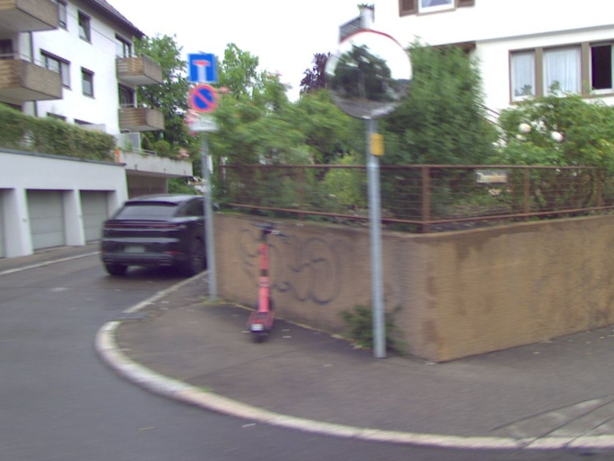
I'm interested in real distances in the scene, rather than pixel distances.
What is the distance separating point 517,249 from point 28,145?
1684 cm

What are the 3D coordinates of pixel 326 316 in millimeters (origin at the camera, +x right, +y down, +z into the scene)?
(235, 1007, 7090)

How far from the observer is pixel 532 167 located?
7666 millimetres

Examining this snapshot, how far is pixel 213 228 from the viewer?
29.1 feet

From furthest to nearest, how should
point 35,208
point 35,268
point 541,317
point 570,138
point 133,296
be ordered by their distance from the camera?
point 35,208, point 35,268, point 133,296, point 570,138, point 541,317

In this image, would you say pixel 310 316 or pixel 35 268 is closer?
pixel 310 316

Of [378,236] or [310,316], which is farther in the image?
[310,316]

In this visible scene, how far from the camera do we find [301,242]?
24.2ft

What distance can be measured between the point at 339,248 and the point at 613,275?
4.40 meters

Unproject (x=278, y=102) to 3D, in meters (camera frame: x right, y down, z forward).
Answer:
(-0.42, -1.82, 8.59)

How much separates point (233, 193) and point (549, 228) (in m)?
4.54

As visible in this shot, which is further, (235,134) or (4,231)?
(4,231)

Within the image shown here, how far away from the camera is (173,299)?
29.0 feet

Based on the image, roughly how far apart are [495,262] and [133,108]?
28.6 meters

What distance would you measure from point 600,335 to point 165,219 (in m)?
7.72

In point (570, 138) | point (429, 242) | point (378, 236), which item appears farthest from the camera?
point (570, 138)

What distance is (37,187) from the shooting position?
1847 cm

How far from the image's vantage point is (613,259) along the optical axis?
335 inches

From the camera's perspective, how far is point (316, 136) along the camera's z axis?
27.4ft

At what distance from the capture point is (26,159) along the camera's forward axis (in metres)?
17.8

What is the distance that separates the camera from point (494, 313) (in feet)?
21.3

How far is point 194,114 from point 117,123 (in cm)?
2571

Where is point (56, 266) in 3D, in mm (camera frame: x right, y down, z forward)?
(-6161, 841, 14109)
